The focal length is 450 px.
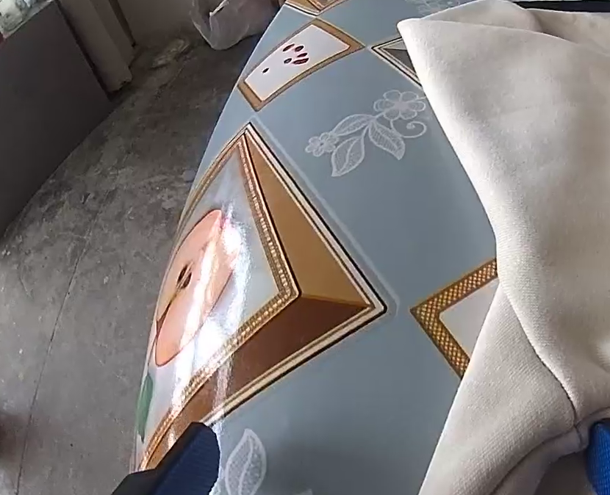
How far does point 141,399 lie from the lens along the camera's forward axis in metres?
0.17

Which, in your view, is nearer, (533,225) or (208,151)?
(533,225)

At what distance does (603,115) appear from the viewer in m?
0.15

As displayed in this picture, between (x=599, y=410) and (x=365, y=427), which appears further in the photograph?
(x=365, y=427)

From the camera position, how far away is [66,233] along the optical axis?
3.169 feet

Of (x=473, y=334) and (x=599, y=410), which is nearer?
(x=599, y=410)

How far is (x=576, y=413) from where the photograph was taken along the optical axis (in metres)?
0.09

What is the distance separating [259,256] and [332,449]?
0.246 ft

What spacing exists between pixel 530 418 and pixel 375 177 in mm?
107

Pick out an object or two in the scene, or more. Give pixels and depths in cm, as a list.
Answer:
- tile-patterned glossy tabletop [310,245]: 15.9 cm

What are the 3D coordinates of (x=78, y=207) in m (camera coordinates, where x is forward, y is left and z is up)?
(1.004, 0.559, 0.110)

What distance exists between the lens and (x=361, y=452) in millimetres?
113

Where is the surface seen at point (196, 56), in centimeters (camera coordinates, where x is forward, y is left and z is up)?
(126.6, 35.0, 58.0)

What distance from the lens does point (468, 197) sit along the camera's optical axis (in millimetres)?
154

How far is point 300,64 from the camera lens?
24.0cm

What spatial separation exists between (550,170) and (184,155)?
3.108 ft

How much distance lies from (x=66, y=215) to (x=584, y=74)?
110.1 centimetres

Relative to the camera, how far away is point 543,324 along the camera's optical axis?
0.10 m
